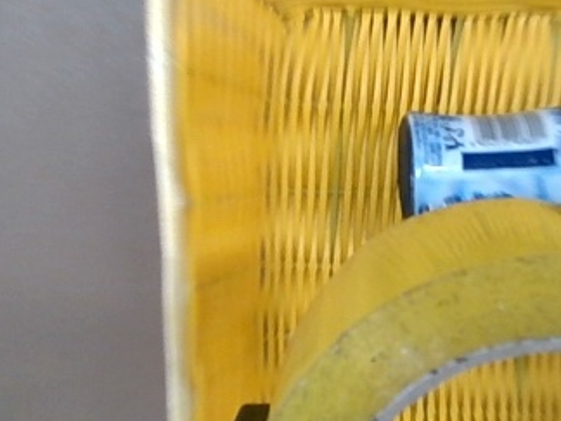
[request] Estimate depth: point (224, 101). Report lengths in mm.
[reply] 261 mm.
[request] Work out how far point (333, 90) is from the camera's viewpoint. Report lengths in mm.
[reply] 286 mm.
[request] does point (340, 30) sit closer to the lens than point (80, 342) does
[reply] Yes.
[request] How far back from the lens is point (113, 198), in mm?
[reply] 315 mm.
